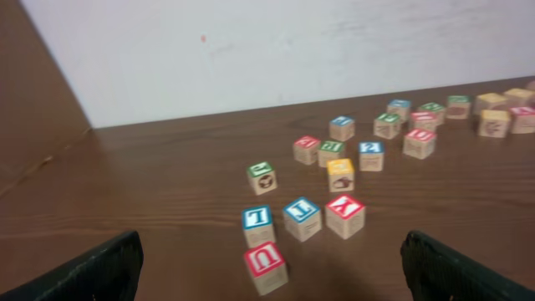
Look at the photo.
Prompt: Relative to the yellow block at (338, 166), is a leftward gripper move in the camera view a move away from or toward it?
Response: away from

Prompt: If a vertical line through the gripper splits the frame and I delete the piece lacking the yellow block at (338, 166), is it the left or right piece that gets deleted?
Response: left

